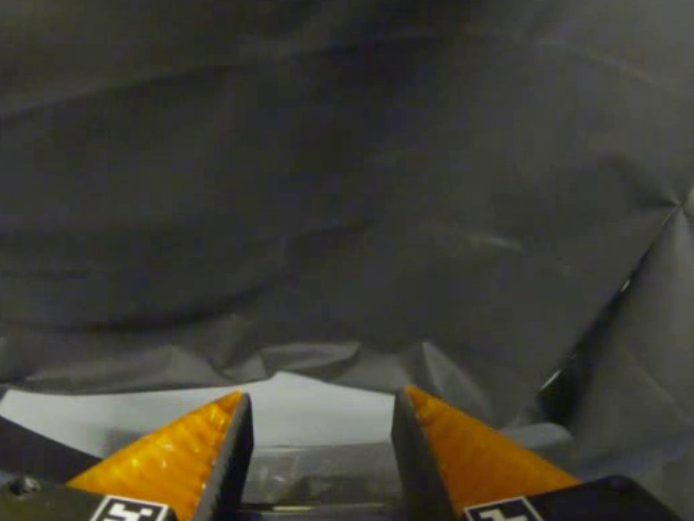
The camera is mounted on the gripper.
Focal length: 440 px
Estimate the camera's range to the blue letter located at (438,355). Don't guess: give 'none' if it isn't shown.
none

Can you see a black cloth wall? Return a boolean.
True

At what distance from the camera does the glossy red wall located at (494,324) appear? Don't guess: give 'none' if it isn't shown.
none

